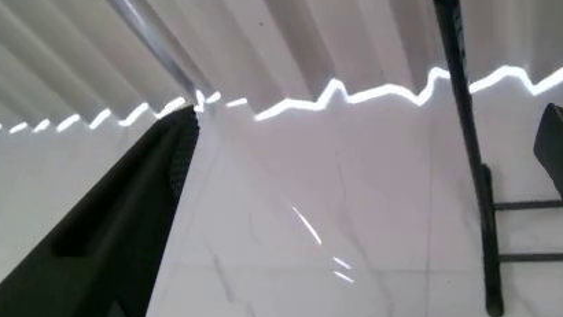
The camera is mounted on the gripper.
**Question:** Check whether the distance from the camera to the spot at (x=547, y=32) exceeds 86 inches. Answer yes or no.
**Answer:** no

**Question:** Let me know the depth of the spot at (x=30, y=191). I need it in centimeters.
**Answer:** around 190.5 centimeters

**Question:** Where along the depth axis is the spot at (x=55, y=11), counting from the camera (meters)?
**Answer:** around 1.568 meters

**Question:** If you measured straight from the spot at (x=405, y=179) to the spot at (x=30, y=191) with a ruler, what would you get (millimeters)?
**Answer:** around 1501 millimeters

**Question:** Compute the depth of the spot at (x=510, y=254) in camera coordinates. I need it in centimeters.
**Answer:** around 105.2 centimeters

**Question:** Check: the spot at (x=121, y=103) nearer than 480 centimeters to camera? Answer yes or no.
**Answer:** yes

